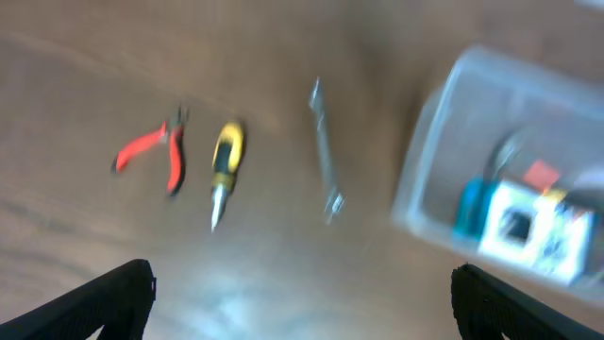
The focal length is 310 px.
what depth is the yellow-and-black screwdriver at pixel (225,156) at
1) 35 cm
2) 49 cm
Answer:
1) 35 cm
How far is the slim metal wrench at pixel (326,164) from me, looking through this camera?
1) 10 cm
2) 38 cm
3) 24 cm
4) 16 cm
Answer:
2) 38 cm
Say the depth of the spot at pixel (573,234).
1) 23 cm
2) 36 cm
Answer:
2) 36 cm
Check whether the distance from the camera to the spot at pixel (280,111) is below 68 cm.
1) Yes
2) No
Answer:
1) Yes
does the spot at pixel (318,67) sit further than 86 cm away from the lens
1) Yes
2) No
Answer:
2) No
Give the depth of the spot at pixel (336,291) relative to the camera.
1) 36 cm
2) 19 cm
Answer:
1) 36 cm
